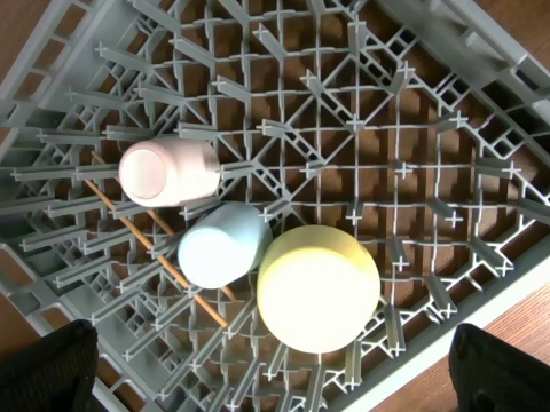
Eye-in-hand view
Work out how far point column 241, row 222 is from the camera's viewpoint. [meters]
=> 0.345
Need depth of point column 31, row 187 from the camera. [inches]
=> 18.3
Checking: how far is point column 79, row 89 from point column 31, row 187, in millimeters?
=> 145
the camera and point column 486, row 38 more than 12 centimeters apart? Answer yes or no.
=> yes
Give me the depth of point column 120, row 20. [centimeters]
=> 38.7
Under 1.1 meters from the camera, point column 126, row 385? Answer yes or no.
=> yes
